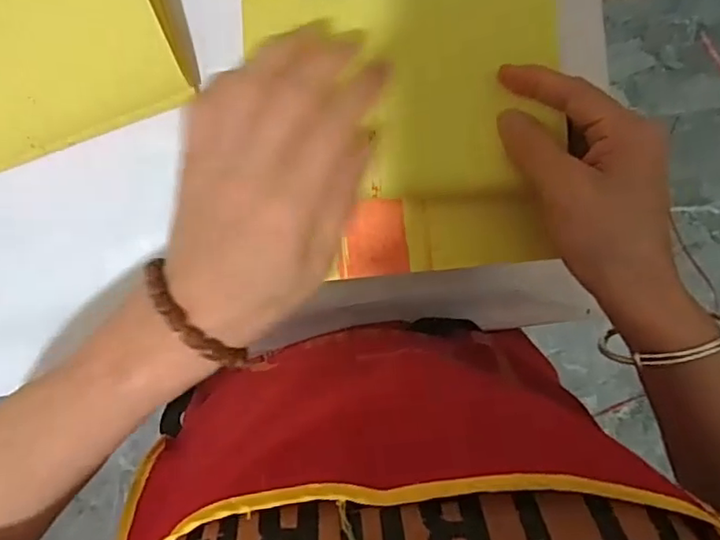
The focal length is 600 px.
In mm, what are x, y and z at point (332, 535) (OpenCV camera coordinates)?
(-10, 86, 197)

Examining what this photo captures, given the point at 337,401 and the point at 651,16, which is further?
the point at 651,16

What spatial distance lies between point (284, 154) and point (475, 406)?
142 millimetres

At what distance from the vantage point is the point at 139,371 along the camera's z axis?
0.828ft

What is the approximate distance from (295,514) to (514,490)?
0.074 m

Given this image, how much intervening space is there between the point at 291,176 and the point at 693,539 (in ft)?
0.587

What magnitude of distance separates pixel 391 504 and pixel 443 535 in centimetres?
1.9

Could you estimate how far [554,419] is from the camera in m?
0.287

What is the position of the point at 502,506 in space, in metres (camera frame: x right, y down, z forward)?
(0.046, 0.078, 0.206)

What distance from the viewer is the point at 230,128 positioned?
0.228 meters

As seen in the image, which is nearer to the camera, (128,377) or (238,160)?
(238,160)

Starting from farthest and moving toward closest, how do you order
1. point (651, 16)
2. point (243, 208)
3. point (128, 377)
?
point (651, 16) → point (128, 377) → point (243, 208)

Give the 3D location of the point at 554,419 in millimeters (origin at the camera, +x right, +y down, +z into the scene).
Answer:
(89, 68, 289)

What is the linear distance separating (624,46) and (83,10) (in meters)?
1.291

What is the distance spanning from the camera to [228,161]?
0.228 metres

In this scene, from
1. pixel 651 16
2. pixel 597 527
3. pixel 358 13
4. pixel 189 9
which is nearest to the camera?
pixel 597 527

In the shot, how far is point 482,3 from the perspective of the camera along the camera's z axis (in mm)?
309

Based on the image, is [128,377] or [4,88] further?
[4,88]

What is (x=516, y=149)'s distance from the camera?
0.297m

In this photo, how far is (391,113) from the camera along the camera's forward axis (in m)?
0.303

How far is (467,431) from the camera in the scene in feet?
0.816

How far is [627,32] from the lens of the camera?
1.328 m

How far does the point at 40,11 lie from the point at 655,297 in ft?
1.219
